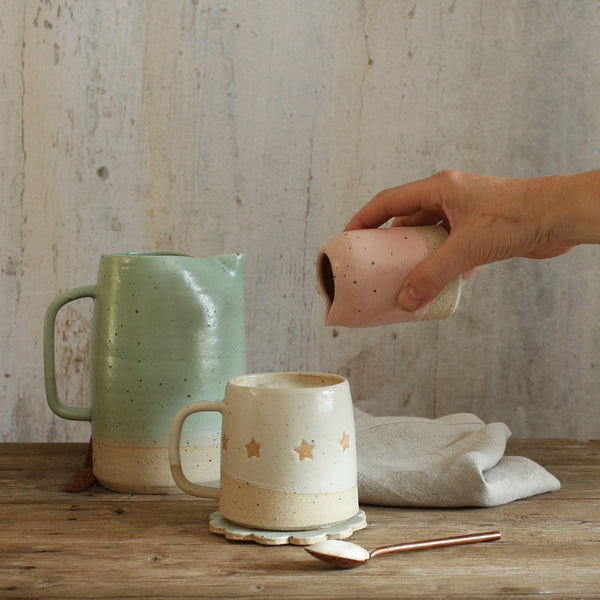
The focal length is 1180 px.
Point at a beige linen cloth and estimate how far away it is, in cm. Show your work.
Pixel: (442, 463)
Edges: (358, 453), (558, 481)
Size in pixels = sqrt((558 - 358)^2 + (481 - 453)^2) = 202 px
Physical size: about 15.1 cm
Distance = focal length * physical size / size in pixels = 1180 * 15.1 / 202 = 88.2 cm
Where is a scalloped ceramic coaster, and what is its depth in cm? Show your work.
Pixel: (287, 536)
Edges: (213, 532), (365, 526)
Size in pixels = sqrt((365 - 213)^2 + (532 - 526)^2) = 152 px
Physical size: about 10.0 cm
Distance = focal length * physical size / size in pixels = 1180 * 10.0 / 152 = 77.6 cm
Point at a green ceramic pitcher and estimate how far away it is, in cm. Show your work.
Pixel: (156, 362)
Edges: (128, 492), (176, 254)
Size in pixels = sqrt((176 - 128)^2 + (492 - 254)^2) = 243 px
Physical size: about 17.9 cm
Distance = focal length * physical size / size in pixels = 1180 * 17.9 / 243 = 86.9 cm
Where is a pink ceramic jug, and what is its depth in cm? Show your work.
Pixel: (378, 276)
Edges: (318, 283), (461, 277)
Size in pixels = sqrt((461 - 318)^2 + (283 - 277)^2) = 143 px
Physical size: about 10.1 cm
Distance = focal length * physical size / size in pixels = 1180 * 10.1 / 143 = 83.3 cm
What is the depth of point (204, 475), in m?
0.871
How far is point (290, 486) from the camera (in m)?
0.766
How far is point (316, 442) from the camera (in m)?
0.769
